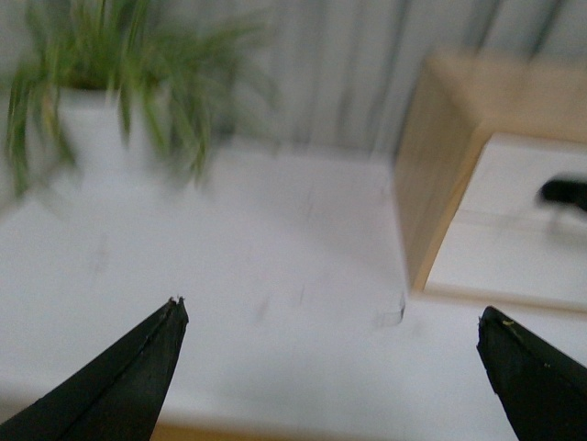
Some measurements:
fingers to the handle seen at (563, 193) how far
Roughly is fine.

32cm

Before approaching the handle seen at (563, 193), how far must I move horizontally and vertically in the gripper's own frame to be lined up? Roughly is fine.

23cm to the right, 6cm down

